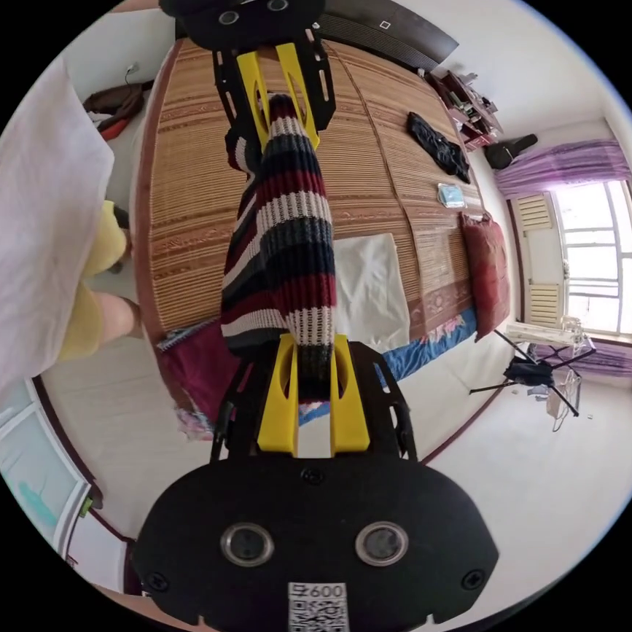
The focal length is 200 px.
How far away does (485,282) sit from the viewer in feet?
3.396

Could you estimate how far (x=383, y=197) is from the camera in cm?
80.5

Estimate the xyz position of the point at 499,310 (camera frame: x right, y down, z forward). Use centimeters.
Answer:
(125.5, -2.9, 108.1)

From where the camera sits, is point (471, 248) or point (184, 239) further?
point (471, 248)

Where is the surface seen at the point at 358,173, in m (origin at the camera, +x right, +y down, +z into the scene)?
(0.184, -0.613, 0.760)

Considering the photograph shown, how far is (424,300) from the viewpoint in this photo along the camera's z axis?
0.912 m

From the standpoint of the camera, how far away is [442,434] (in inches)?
84.20

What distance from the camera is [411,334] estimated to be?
2.916 feet

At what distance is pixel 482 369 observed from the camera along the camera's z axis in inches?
97.27

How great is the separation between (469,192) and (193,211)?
1.771m

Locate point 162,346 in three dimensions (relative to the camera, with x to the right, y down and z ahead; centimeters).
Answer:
(-44.4, 9.1, 50.1)

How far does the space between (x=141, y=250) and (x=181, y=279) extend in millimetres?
170

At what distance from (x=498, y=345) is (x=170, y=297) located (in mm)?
4216

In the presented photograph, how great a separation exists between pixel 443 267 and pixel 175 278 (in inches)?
47.69

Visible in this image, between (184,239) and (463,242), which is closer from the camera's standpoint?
(184,239)

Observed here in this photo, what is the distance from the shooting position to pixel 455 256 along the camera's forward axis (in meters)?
1.040

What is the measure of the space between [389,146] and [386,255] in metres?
0.697

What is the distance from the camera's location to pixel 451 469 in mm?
1756

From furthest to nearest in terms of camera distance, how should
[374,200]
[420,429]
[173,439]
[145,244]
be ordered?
[420,429], [173,439], [374,200], [145,244]

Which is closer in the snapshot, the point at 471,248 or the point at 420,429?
the point at 471,248

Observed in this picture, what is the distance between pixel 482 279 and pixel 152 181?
5.626 ft

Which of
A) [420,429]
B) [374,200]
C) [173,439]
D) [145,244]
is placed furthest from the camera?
[420,429]

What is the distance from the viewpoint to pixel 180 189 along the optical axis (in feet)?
1.684
